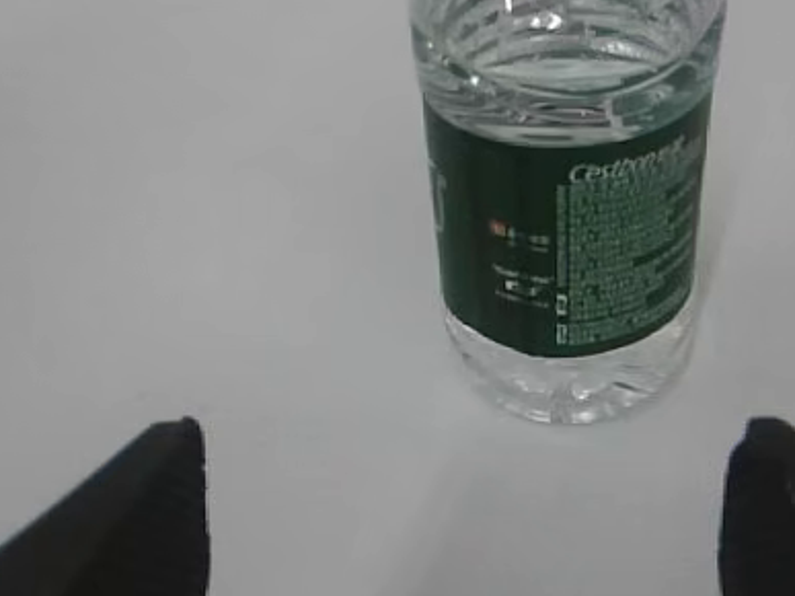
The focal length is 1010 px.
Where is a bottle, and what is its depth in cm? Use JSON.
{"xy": [582, 301], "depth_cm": 21.1}
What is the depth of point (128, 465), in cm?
10.4
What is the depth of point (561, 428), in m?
0.237
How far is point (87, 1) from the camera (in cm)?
42.5
